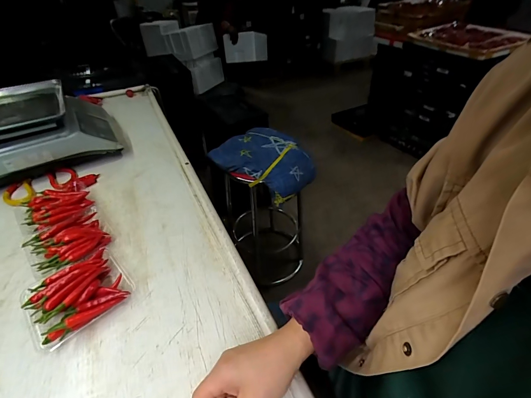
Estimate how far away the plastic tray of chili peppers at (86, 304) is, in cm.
41.0
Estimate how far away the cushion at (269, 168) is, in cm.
109.9
